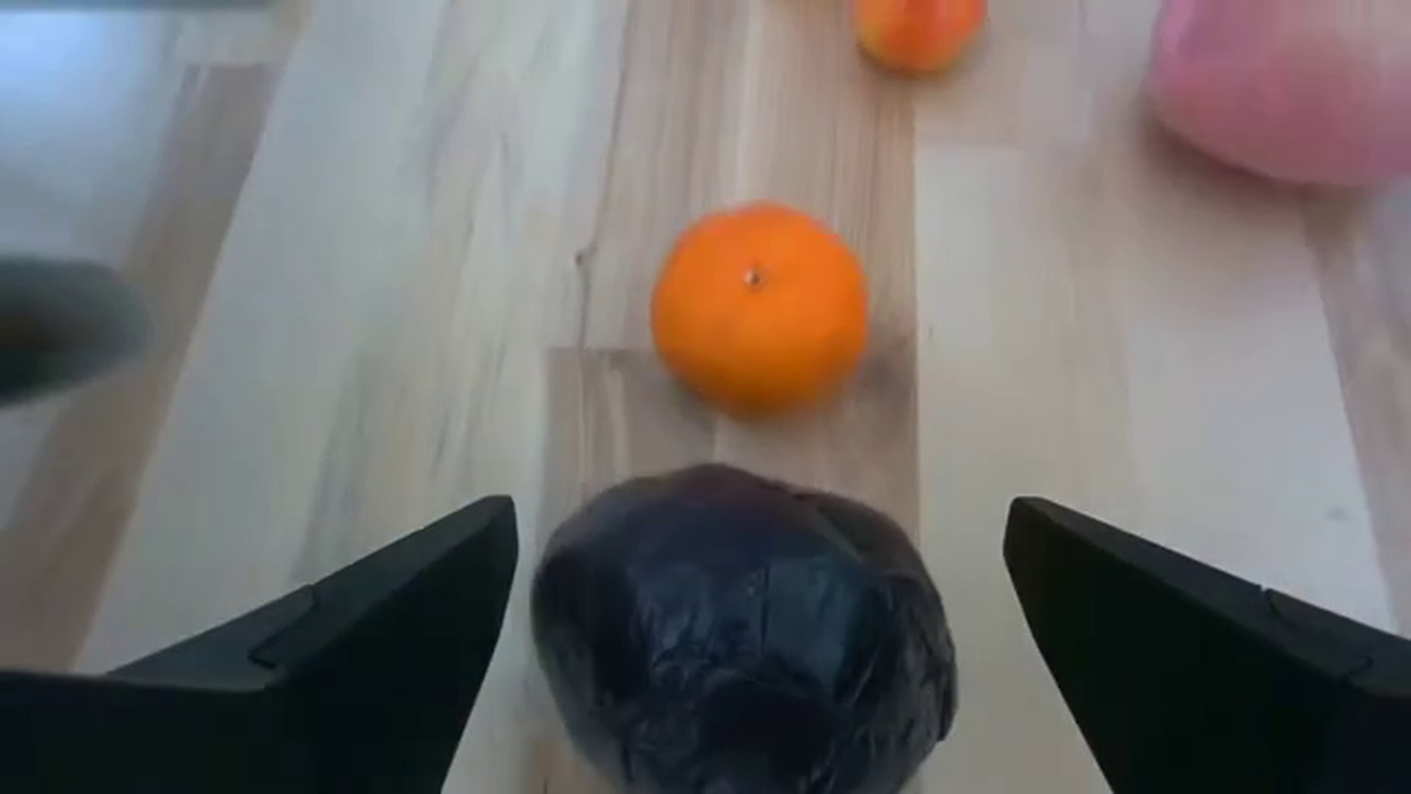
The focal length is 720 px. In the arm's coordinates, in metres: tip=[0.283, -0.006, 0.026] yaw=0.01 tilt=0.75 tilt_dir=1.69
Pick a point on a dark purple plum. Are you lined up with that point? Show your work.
Dark purple plum: pixel (746, 629)
Going straight down, the gripper lands at: (776, 529)
Offset right in the image ≈ -0.003 m
Offset up in the image ≈ -0.016 m
Image right, in the arm's axes = (cos(yaw), sin(yaw)) = (cos(0.01), sin(0.01)) = (1.000, 0.010)
Image up, in the arm's axes = (-sin(yaw), cos(yaw)) = (-0.010, 1.000)
Move = offset right × image right + offset up × image up = -0.003 × (1.000, 0.010) + (-0.016) × (-0.010, 1.000) = (-0.003, -0.016) m
Target = tip + move = (0.283, -0.006) + (-0.003, -0.016) = (0.280, -0.022) m
Length of the move = √((-0.003)² + (-0.016)²) = 0.016 m
Lined up (within 0.02 m)? 0.016 < 0.02, so yes
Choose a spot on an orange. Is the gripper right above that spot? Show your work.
Orange: pixel (759, 307)
Going straight down, the gripper lands at: (776, 529)
Offset right in the image ≈ -0.002 m
Offset up in the image ≈ 0.045 m
Image right, in the arm's axes = (cos(yaw), sin(yaw)) = (cos(0.01), sin(0.01)) = (1.000, 0.010)
Image up, in the arm's axes = (-sin(yaw), cos(yaw)) = (-0.010, 1.000)
Move = offset right × image right + offset up × image up = -0.002 × (1.000, 0.010) + 0.045 × (-0.010, 1.000) = (-0.002, 0.045) m
Target = tip + move = (0.283, -0.006) + (-0.002, 0.045) = (0.281, 0.039) m
Length of the move = √((-0.002)² + 0.045²) = 0.045 m
Lined up (within 0.02 m)? 0.045 ≥ 0.02, so no
